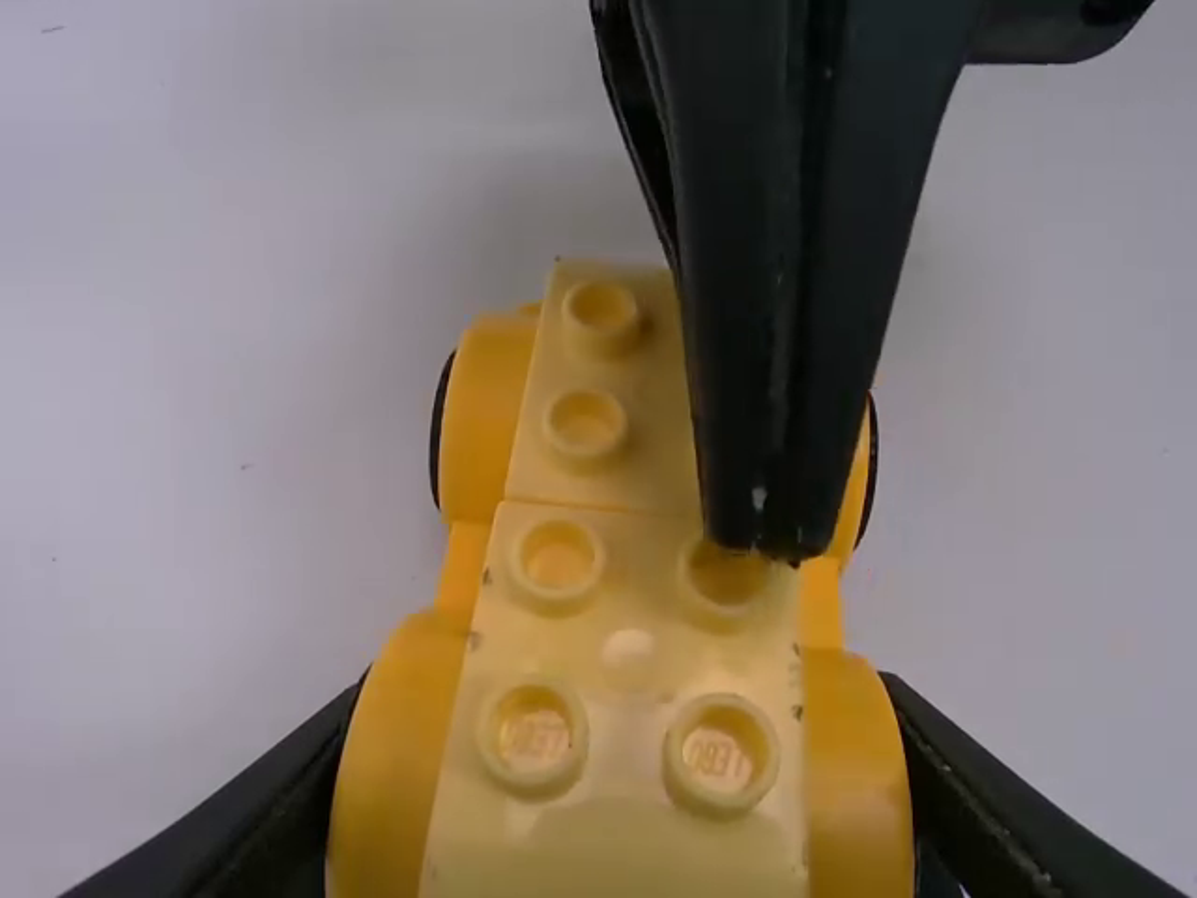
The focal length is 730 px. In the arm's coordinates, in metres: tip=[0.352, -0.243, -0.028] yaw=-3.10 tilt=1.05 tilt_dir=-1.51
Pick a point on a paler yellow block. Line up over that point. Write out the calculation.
Paler yellow block: pixel (625, 709)
Spot straight below the gripper: (618, 721)
Offset right in the image ≈ 0.002 m
Offset up in the image ≈ -0.008 m
Image right, in the arm's axes = (cos(yaw), sin(yaw)) = (cos(-3.10), sin(-3.10)) = (-0.999, -0.042)
Image up, in the arm's axes = (-sin(yaw), cos(yaw)) = (0.042, -0.999)
Move = offset right · image right + offset up · image up = 0.002 · (-0.999, -0.042) + (-0.008) · (0.042, -0.999) = (-0.002, 0.008) m
New position = tip + move = (0.352, -0.243) + (-0.002, 0.008) = (0.350, -0.235) m
Length of the move = √((-0.002)² + 0.008²) = 0.008 m
Already lined up (within 0.02 m)? 0.008 < 0.02, so yes
